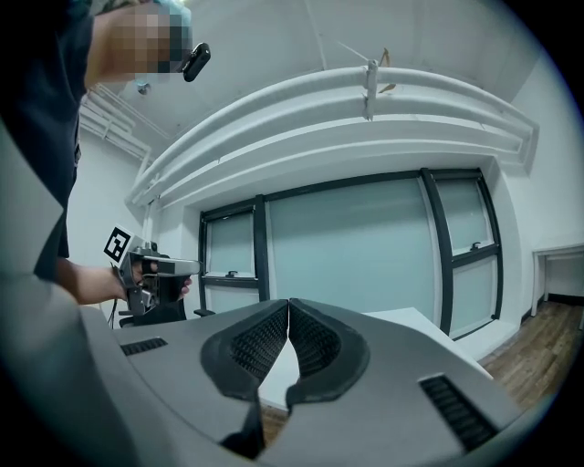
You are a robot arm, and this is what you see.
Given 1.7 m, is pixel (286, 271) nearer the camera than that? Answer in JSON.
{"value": true}
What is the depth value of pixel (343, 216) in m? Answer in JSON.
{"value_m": 1.26}
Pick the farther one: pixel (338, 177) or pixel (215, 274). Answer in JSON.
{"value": "pixel (215, 274)"}
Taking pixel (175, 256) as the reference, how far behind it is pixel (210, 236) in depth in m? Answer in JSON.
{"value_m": 0.32}
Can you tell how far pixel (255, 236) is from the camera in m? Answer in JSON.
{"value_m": 1.39}
